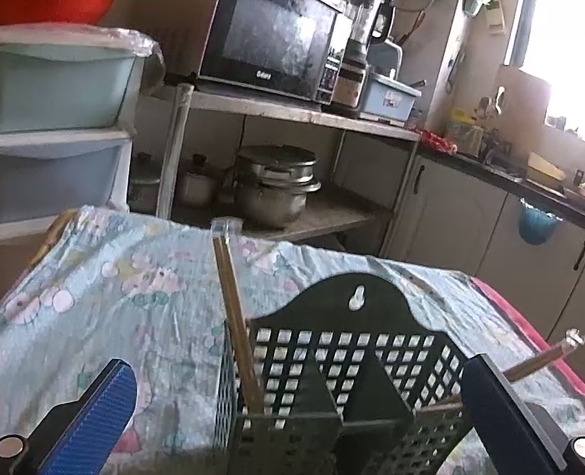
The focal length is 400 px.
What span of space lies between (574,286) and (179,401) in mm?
1511

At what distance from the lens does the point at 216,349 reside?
39.2 centimetres

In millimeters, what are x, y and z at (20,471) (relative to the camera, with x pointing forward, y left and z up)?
(58, 56, -47)

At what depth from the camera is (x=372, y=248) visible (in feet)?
5.671

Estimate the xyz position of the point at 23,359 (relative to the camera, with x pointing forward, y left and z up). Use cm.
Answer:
(29.1, 24.5, -10.8)

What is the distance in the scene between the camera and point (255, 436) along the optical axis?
200 mm

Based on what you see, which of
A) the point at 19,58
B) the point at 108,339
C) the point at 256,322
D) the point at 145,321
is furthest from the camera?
the point at 19,58

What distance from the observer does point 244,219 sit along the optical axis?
3.662 ft

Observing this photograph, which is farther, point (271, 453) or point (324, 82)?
point (324, 82)

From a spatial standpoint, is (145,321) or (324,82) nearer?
(145,321)

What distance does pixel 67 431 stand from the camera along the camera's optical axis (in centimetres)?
7.2

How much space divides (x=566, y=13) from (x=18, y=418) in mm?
2576

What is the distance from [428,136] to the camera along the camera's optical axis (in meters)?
1.557

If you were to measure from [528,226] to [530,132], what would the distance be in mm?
722

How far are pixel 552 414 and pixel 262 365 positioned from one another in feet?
1.264

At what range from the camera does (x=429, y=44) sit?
171.3 cm

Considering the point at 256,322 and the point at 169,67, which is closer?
the point at 256,322

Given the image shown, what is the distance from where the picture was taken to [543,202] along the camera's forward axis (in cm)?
129.9

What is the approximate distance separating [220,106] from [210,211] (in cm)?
40.4

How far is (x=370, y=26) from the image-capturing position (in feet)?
3.586

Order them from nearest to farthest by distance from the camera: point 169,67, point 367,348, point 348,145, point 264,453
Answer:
point 264,453 → point 367,348 → point 169,67 → point 348,145

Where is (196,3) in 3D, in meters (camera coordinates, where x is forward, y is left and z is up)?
(0.690, 0.190, 0.471)

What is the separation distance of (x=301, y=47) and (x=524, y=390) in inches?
33.61
